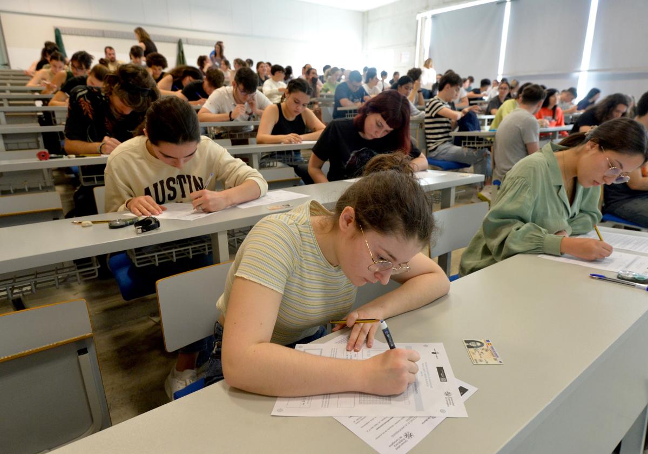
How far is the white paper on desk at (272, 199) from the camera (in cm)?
168.0
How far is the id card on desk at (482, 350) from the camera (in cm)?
75.7
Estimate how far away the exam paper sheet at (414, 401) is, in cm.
63.1
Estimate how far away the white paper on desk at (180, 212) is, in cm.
143.7
